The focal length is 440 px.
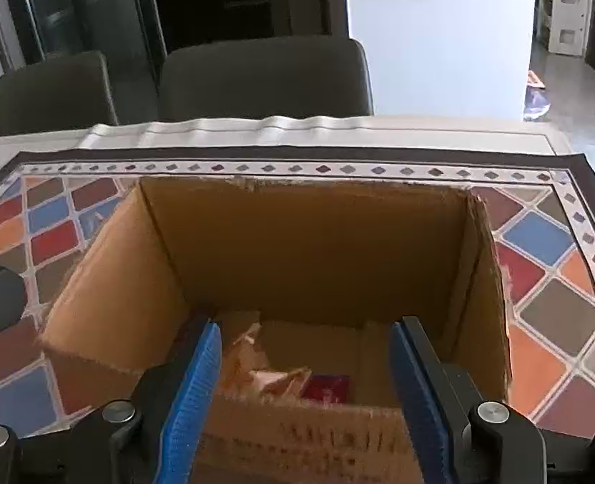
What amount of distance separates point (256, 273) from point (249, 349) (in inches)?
2.32

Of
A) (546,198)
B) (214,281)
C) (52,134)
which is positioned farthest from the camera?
(52,134)

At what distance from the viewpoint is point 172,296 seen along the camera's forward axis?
35.5 cm

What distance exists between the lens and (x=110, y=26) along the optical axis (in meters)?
1.505

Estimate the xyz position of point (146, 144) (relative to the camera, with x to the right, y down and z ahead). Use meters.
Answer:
(-0.245, -0.155, 0.674)

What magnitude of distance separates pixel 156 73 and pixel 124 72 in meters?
0.175

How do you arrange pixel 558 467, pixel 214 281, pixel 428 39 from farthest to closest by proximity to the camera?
pixel 428 39
pixel 214 281
pixel 558 467

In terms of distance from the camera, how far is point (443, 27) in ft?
3.908

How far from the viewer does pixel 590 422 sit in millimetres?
265

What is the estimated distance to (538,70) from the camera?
2577mm

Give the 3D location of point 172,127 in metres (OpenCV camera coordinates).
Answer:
(-0.212, -0.190, 0.707)

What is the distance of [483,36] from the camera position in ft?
3.873

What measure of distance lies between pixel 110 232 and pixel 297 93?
499 mm

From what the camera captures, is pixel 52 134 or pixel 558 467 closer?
pixel 558 467

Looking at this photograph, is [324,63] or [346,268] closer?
[346,268]

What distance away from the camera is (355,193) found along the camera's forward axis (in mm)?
266

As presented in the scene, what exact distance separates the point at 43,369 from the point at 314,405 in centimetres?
32.2

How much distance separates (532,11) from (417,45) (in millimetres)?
397

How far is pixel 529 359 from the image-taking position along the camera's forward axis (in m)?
0.319

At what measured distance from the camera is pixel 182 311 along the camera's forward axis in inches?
14.75

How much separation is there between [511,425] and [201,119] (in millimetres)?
711

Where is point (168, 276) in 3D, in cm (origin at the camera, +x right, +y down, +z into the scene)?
(-10.4, 2.8, 34.8)

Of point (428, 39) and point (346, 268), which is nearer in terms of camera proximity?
point (346, 268)
